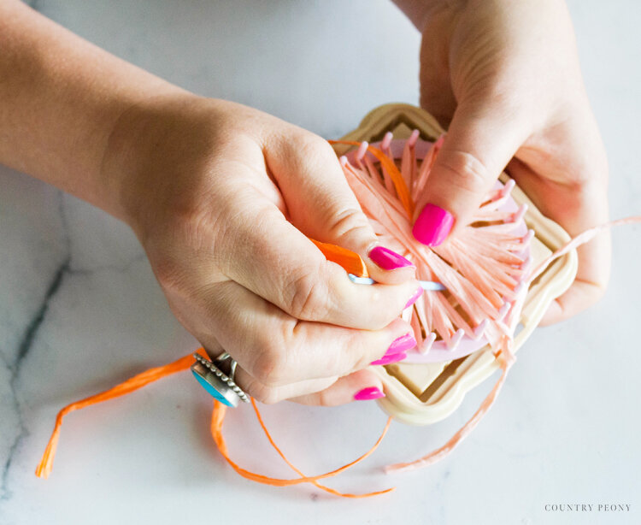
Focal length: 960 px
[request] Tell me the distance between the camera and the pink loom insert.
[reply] 32.3 centimeters.
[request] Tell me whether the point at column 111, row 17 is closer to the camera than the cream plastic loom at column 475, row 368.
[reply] No.
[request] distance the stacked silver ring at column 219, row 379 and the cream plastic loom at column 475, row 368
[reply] 8.5 centimeters.
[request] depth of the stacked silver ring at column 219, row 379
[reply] 30.3 centimeters.
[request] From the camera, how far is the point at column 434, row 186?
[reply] 31.4 centimeters.
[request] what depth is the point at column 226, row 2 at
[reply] 41.2 centimeters.
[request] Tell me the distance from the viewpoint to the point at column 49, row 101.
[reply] 32.9 centimeters.
